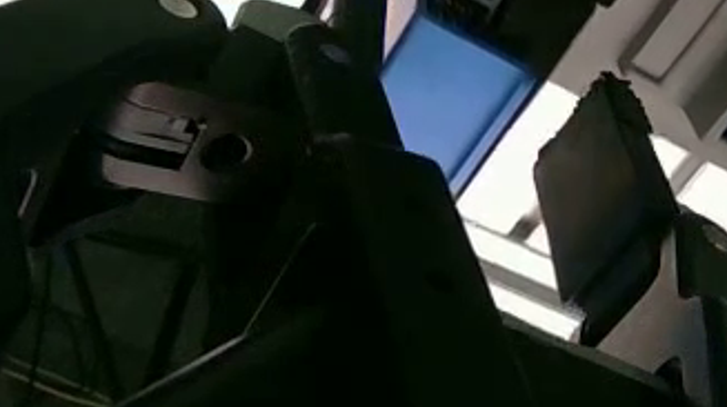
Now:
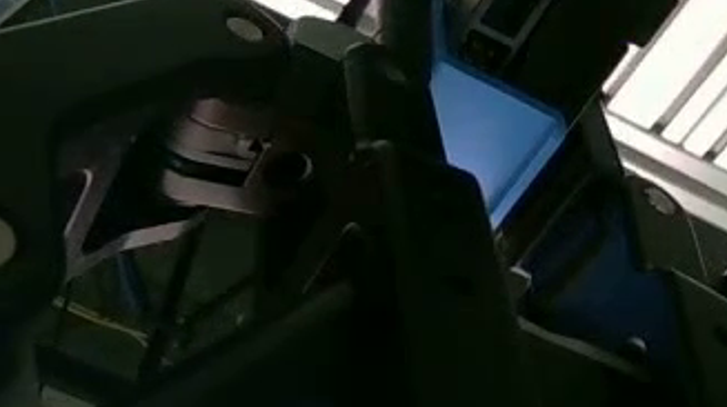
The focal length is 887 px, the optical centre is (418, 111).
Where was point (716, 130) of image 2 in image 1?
out of view
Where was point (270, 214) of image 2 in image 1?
on the gripper
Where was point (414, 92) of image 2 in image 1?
moved
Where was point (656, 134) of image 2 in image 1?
out of view
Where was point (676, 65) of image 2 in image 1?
out of view
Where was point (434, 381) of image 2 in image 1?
on the gripper
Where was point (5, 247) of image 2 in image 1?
on the gripper
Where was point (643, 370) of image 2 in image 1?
on the gripper
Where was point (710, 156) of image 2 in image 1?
out of view
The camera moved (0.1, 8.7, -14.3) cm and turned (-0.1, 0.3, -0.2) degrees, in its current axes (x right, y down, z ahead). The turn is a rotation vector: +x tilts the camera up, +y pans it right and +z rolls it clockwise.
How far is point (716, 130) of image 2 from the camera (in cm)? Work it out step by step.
In image 1: out of view, so can't triangulate
Estimated depth ≈ 53.0 cm
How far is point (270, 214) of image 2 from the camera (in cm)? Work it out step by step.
In image 1: it moves with the camera, so can't triangulate
Estimated depth ≈ 11.1 cm
